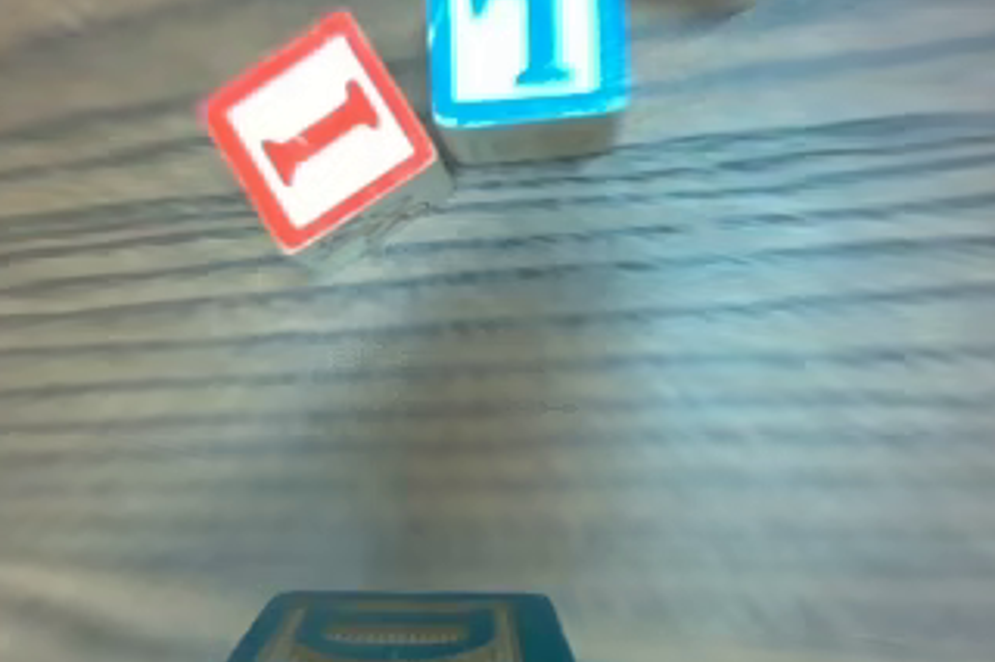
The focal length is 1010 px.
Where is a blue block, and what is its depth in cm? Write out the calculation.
Pixel: (328, 635)
Endpoints: (247, 635), (564, 635)
Apparent size = 564 - 247 = 317 px
Real size: about 3.1 cm
Depth = focal length * real size / apparent size = 1010 * 3.1 / 317 = 9.9 cm
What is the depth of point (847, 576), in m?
0.181
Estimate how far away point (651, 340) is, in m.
0.186
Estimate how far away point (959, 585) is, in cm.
17.9
